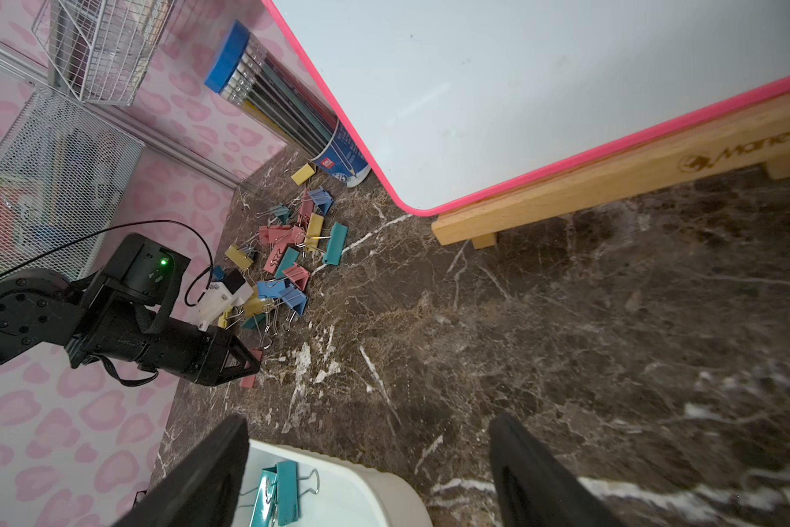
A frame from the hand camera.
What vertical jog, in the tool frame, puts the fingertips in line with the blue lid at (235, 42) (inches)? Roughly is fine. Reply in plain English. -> The up/down move of the end effector in its own frame that lines it up with the blue lid at (235, 42) is 5 in up.
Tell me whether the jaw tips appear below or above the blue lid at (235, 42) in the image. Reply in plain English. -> In the image, the jaw tips are below the blue lid at (235, 42).
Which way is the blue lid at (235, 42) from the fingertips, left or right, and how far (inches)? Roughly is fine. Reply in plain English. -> Laterally, the blue lid at (235, 42) lies away from the gripper tips by 5 in left.
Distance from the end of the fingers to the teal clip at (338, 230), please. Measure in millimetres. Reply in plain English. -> The separation between the fingertips and the teal clip at (338, 230) measures 317 mm.
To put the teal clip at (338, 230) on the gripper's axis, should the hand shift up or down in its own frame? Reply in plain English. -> For pointing at the teal clip at (338, 230), the required vertical shift in the gripper frame is down.
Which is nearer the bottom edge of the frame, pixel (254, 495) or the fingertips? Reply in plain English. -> Pixel (254, 495) is closer to the bottom edge than the fingertips.
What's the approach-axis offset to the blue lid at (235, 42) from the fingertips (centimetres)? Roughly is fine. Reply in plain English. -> Projected onto the approach axis, the distance from the fingertips to the blue lid at (235, 42) comes to 27 cm.
